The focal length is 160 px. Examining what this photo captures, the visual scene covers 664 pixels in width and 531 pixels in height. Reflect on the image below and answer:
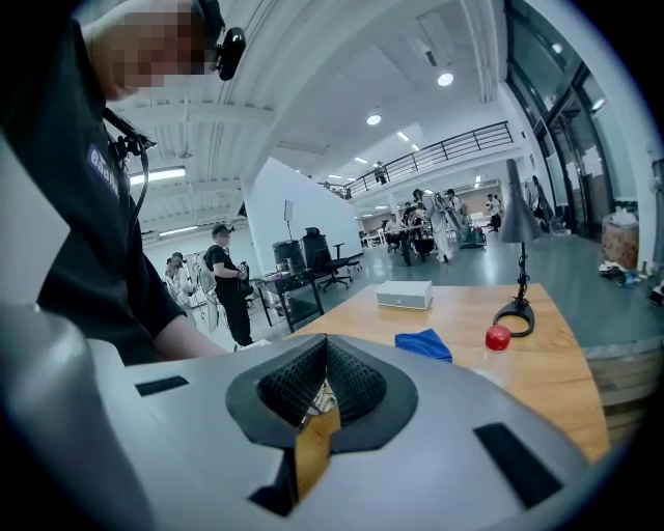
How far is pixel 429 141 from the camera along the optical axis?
4.070 meters

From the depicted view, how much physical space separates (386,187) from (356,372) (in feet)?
19.965

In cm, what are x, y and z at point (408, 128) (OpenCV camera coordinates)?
(240.8, -424.2, 374.4)

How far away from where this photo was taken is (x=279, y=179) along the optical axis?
3.306 m

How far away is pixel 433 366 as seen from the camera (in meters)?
0.060

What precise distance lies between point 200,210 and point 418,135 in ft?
23.609

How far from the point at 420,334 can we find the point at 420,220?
3353mm

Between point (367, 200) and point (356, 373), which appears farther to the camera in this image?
point (367, 200)

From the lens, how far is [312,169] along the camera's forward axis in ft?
15.366

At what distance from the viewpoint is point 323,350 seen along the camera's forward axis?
0.097 metres

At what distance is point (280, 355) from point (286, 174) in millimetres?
4144

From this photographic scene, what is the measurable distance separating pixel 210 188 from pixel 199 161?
78.3 cm

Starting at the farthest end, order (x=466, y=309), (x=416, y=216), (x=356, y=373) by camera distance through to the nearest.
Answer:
1. (x=416, y=216)
2. (x=466, y=309)
3. (x=356, y=373)

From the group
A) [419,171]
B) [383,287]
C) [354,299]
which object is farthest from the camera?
[419,171]

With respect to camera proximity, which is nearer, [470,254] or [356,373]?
[356,373]

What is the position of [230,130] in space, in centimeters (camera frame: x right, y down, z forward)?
(-134.7, -177.4, 150.3)

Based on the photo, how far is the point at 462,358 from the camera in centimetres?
31.5

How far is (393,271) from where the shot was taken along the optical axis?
2.862 metres

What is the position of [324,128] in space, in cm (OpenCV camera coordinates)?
(-18.8, -340.3, 324.6)

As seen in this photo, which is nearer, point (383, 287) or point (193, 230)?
point (383, 287)

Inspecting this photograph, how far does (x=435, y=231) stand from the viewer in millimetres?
2645

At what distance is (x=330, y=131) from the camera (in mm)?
3408

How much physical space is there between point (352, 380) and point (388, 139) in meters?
5.968
